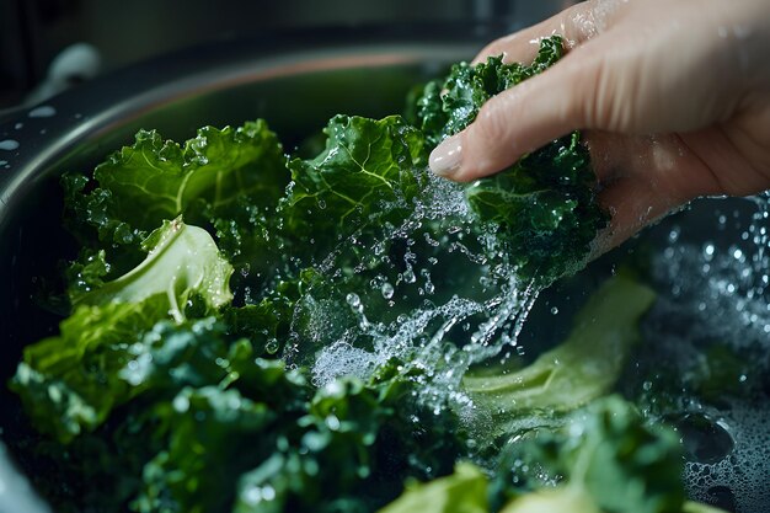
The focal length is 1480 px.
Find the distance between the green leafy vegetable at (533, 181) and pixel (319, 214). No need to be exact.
About 3in
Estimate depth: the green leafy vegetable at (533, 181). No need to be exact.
About 20in
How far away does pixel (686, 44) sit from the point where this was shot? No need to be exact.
About 18in
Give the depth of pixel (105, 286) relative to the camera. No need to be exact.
About 20in
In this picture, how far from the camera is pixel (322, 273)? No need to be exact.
About 22in
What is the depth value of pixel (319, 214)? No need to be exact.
About 21in
